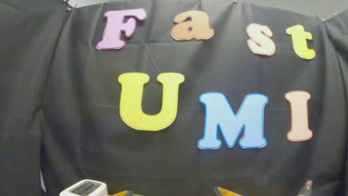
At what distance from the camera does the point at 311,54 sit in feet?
2.231

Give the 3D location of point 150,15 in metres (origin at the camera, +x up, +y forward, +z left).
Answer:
(0.454, 0.784, 0.115)

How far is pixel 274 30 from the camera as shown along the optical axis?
2.351 feet

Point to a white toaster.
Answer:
(84, 192)

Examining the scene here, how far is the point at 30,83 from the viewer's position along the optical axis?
69.9 centimetres

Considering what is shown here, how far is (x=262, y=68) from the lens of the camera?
0.698m

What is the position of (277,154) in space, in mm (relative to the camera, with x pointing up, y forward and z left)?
(-273, 646, -450)

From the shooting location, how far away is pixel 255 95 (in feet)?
2.210

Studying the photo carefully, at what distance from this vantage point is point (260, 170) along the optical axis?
2.099 feet

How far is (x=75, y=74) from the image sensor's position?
0.761 m

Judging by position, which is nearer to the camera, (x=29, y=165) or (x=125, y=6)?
(x=29, y=165)

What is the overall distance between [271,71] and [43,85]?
1.116 metres

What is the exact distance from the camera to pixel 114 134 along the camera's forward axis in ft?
2.348

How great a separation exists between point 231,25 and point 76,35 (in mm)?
774

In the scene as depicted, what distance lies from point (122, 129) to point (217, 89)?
430mm

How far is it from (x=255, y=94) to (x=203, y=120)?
245mm
